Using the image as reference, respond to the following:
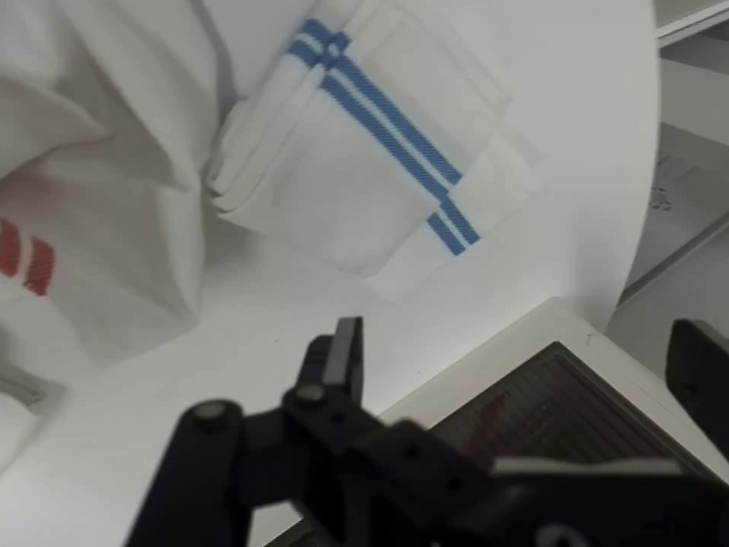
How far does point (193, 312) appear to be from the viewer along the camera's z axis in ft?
1.06

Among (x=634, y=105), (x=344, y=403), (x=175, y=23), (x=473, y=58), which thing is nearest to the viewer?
(x=344, y=403)

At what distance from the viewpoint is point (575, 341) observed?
0.52 m

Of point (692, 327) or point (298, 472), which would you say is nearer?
point (298, 472)

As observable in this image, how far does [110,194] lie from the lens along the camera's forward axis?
301 millimetres

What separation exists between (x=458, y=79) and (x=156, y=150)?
17.5cm

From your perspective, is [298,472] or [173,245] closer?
[298,472]

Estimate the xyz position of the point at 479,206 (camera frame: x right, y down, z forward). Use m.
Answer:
(0.081, -0.047, 0.387)

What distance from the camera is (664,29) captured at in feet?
3.33

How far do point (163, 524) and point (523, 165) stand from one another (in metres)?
0.37

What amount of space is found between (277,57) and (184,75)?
0.178ft

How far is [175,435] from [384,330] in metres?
0.37

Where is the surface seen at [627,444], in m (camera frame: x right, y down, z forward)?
(0.213, 0.139, 0.436)

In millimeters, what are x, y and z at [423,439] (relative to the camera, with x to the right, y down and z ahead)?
(10, 28, 94)

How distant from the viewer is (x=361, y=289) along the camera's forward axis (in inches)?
17.31

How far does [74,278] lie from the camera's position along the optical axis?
0.945 feet

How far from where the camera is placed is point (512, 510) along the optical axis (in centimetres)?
7.5

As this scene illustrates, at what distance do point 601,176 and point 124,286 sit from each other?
362 millimetres

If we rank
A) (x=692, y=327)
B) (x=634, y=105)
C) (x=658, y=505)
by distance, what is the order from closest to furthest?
(x=658, y=505), (x=692, y=327), (x=634, y=105)

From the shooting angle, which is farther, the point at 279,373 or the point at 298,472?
the point at 279,373

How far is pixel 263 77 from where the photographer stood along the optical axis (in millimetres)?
326

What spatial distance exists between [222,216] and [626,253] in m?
0.39

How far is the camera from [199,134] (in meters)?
0.30
